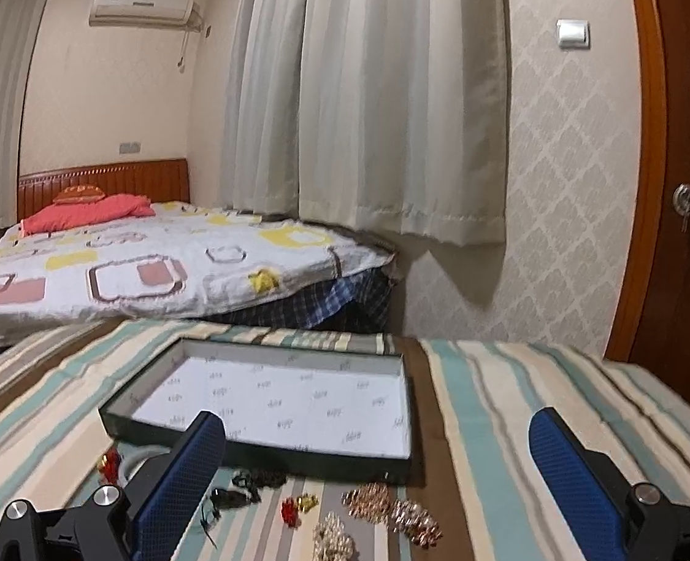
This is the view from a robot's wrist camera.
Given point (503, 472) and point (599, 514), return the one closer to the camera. point (599, 514)
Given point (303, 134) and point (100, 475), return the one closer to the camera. point (100, 475)
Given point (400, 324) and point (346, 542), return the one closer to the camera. point (346, 542)
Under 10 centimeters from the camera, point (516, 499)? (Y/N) N
